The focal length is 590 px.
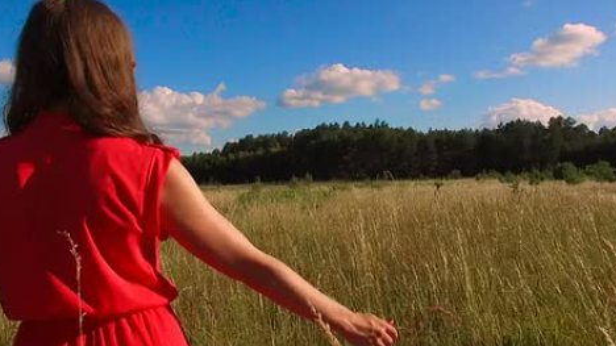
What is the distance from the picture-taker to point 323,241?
7.00 meters

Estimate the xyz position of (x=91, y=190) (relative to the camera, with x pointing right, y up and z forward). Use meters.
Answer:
(-0.47, -0.04, 1.26)

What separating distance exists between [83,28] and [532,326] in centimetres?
287

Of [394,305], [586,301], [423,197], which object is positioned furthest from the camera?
[423,197]

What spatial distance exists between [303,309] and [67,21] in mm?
868

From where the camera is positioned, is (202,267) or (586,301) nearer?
(586,301)

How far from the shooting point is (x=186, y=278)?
553 cm

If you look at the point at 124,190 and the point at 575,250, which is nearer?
the point at 124,190

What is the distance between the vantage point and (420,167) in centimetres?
6879

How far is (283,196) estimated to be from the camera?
18464mm

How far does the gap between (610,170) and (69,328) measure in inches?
1856

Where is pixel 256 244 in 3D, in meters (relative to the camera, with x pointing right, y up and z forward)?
(-0.66, -0.89, 7.41)

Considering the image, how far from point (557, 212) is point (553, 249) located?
8.90 feet

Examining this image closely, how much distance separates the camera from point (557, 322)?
3.25 metres

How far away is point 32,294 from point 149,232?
0.29 metres

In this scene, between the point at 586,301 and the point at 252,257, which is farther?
the point at 586,301

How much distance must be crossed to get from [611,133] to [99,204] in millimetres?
80805

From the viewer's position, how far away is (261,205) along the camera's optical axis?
14.0m

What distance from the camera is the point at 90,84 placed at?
4.49ft

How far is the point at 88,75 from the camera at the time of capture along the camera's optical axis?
4.51ft

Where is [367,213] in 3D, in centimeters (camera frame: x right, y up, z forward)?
(87, -60, 864)

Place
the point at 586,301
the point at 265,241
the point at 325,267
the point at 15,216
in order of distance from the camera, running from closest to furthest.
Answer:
the point at 15,216
the point at 586,301
the point at 325,267
the point at 265,241

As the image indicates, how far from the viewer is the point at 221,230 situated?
1.41 m
